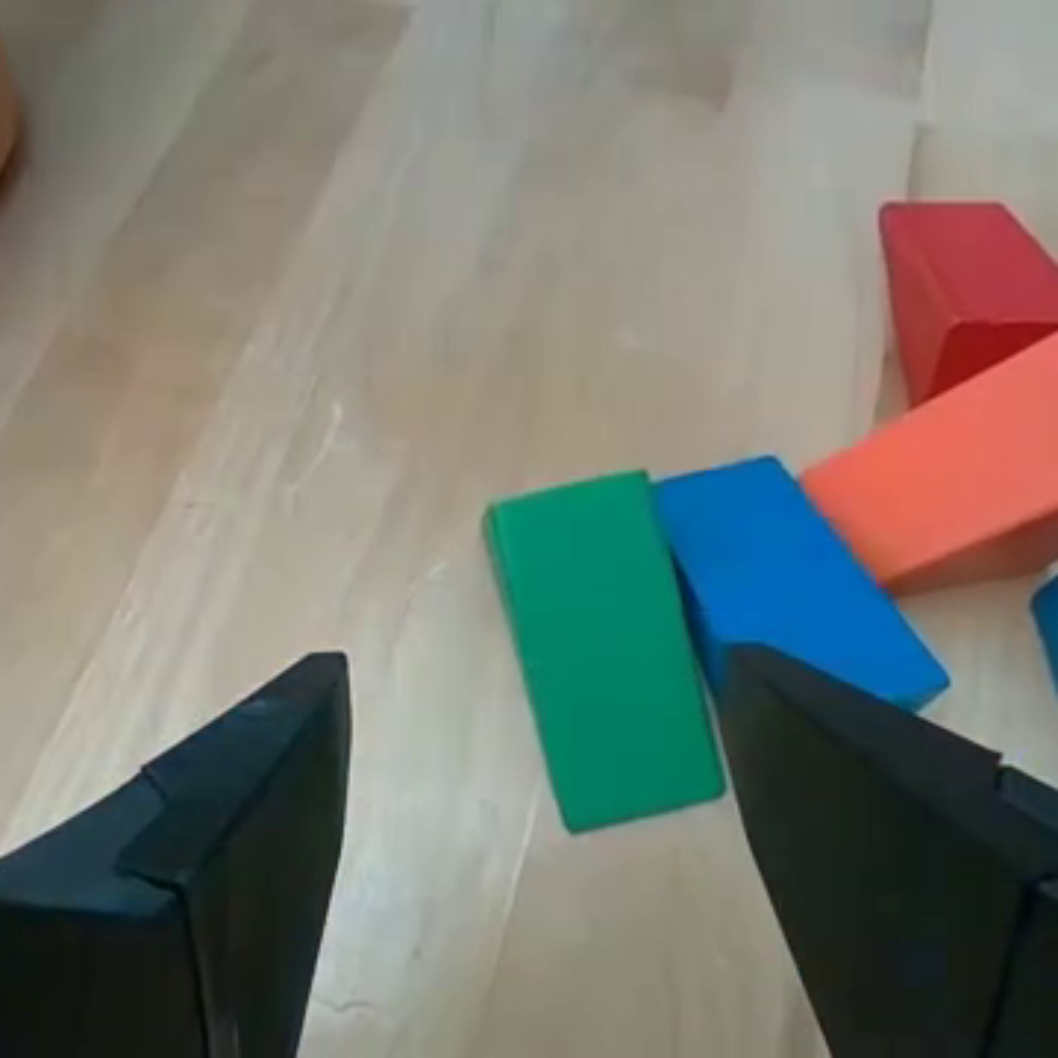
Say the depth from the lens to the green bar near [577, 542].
173 millimetres
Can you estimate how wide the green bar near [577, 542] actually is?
30 millimetres
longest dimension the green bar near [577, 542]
61 millimetres
